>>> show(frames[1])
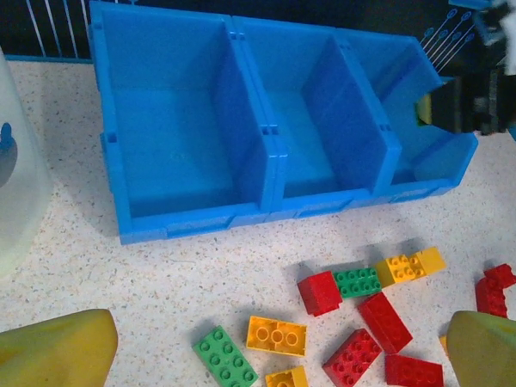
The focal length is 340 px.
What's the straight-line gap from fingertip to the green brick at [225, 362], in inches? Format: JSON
{"answer_in": 10.2}
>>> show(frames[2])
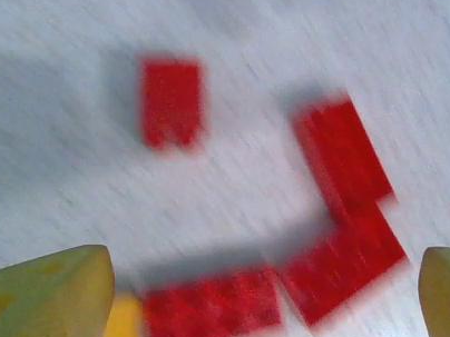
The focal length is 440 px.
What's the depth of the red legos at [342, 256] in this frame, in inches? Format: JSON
{"answer_in": 8.7}
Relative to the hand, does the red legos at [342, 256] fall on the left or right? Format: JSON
{"answer": "right"}
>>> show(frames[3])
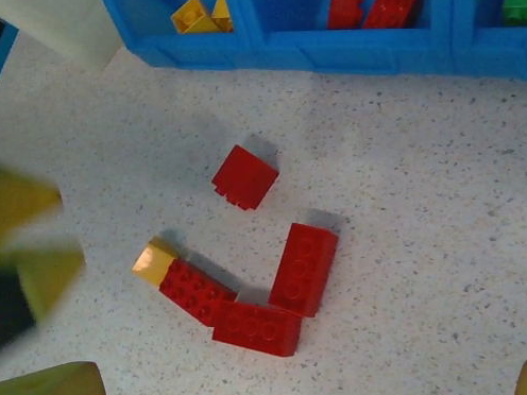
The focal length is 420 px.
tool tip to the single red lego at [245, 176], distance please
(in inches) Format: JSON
{"answer_in": 10.0}
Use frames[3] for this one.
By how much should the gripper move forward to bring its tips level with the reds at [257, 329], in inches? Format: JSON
{"answer_in": 6.8}
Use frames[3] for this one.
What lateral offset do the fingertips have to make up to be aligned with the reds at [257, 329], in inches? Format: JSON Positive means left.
{"left_in": 1.4}
